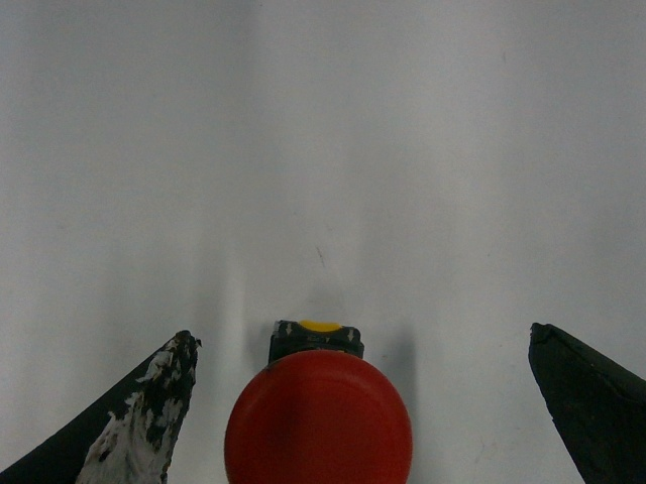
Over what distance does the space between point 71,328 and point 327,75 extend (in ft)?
0.456

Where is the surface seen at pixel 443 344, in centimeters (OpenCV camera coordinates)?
(4.2, 3.5, 15.3)

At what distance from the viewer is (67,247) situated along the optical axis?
153 millimetres

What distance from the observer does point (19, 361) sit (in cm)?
14.7

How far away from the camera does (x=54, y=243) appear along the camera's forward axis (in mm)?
153

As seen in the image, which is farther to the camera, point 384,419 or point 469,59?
point 469,59

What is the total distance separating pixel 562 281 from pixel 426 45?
0.363 ft

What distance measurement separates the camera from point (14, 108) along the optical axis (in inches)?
6.32

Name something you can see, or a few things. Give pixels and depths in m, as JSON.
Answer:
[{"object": "red button", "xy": [318, 418], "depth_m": 0.084}]

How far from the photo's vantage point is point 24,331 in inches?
5.86

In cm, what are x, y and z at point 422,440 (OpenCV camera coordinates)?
(3.3, 6.9, 14.8)

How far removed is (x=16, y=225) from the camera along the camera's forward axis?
0.505ft

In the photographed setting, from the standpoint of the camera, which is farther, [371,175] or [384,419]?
[371,175]

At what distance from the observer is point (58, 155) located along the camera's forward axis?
0.158 m

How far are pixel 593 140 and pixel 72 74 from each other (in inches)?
8.43

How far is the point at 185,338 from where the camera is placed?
91 mm

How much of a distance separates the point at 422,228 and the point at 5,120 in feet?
0.556

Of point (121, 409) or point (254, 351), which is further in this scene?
point (254, 351)
